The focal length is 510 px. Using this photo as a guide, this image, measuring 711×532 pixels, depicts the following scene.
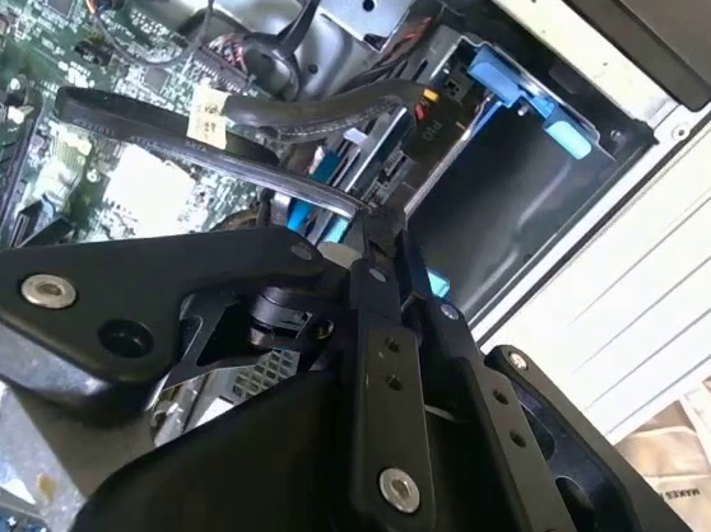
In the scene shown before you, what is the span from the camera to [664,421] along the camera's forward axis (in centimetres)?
56.6

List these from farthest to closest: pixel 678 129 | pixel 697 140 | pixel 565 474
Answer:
pixel 697 140
pixel 678 129
pixel 565 474

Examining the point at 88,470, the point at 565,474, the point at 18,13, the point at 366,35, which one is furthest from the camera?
the point at 18,13

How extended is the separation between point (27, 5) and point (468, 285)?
0.278 m

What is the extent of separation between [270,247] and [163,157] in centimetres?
23.8

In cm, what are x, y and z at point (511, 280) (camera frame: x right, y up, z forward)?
(5.9, -0.6, 18.8)

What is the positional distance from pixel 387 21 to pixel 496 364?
151mm

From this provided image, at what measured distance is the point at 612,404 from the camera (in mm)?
431

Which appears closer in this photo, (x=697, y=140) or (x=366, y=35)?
(x=366, y=35)

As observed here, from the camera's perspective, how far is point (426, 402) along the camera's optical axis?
0.105 meters

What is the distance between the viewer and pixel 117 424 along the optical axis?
68 millimetres

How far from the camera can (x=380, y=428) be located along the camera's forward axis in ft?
0.234

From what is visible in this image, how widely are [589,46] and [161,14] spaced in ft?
0.780

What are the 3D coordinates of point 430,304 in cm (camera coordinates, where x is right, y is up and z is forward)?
(1.8, -0.9, 12.2)

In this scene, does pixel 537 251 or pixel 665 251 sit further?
pixel 665 251

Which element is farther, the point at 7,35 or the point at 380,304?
the point at 7,35

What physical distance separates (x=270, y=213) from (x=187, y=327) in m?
0.143

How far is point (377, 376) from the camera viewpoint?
0.082 meters

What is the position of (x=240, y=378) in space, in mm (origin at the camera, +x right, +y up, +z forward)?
(-52, -51, 229)

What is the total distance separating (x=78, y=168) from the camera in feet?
1.044

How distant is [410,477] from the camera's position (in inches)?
2.60

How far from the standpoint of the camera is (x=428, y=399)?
10.4cm

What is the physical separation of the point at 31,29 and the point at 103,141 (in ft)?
0.220
